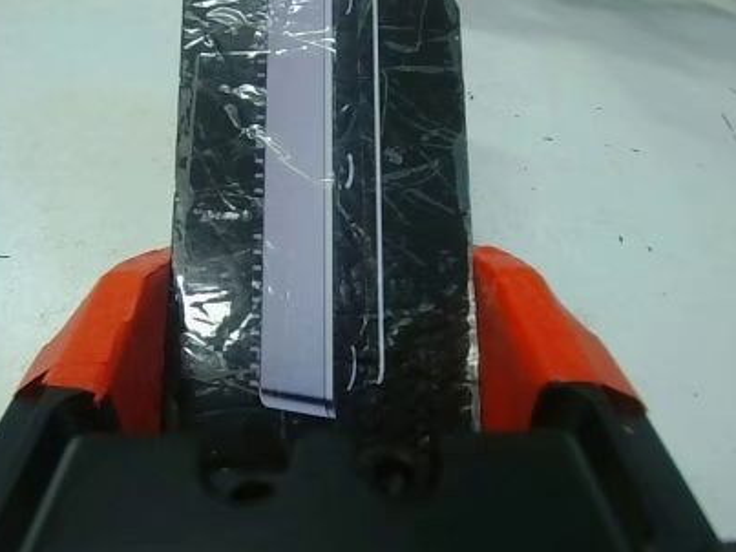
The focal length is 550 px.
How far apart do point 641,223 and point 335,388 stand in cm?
14.6

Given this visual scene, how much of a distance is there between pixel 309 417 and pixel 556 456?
51mm

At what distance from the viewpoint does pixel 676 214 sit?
0.209m

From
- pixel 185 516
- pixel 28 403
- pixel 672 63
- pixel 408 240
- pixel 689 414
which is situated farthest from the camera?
pixel 672 63

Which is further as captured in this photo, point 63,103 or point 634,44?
point 634,44

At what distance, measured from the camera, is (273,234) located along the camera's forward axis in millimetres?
108

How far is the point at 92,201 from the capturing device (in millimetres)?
141

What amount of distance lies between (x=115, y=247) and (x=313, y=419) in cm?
7.2

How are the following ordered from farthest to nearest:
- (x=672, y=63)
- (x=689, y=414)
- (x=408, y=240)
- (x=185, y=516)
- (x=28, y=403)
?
1. (x=672, y=63)
2. (x=689, y=414)
3. (x=408, y=240)
4. (x=28, y=403)
5. (x=185, y=516)

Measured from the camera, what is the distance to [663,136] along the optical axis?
0.239 m

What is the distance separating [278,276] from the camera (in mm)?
105

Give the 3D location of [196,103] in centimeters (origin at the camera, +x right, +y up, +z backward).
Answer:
(-3.6, 3.6, -11.4)

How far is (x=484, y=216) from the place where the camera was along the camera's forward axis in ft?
0.589

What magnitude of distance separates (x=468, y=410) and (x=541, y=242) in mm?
92

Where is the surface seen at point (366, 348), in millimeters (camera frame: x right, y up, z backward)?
(0, -14, -103)

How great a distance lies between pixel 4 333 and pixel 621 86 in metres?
0.253

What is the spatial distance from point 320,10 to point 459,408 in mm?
88

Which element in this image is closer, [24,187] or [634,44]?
[24,187]

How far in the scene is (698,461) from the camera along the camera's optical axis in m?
0.146

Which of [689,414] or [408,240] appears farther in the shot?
[689,414]

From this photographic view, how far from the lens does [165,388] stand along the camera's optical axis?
0.098m

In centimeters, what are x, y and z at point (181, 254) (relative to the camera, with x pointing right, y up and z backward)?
(-3.6, 0.4, -10.5)

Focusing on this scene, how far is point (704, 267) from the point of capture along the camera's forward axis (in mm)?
194
